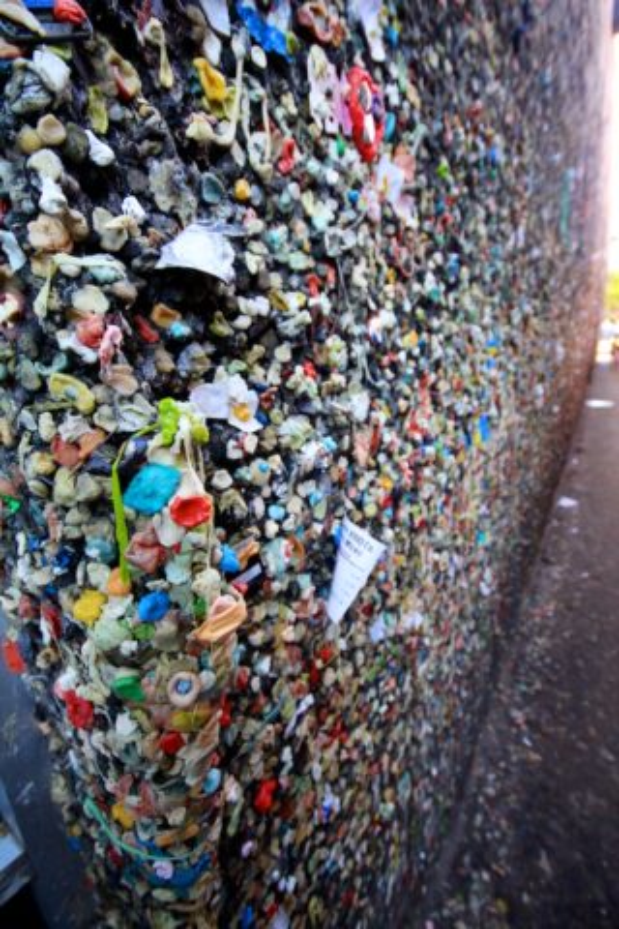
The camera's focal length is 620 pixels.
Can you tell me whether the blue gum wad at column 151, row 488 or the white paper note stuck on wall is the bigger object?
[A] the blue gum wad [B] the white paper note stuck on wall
B
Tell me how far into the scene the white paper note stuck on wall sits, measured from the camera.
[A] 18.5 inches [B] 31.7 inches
A
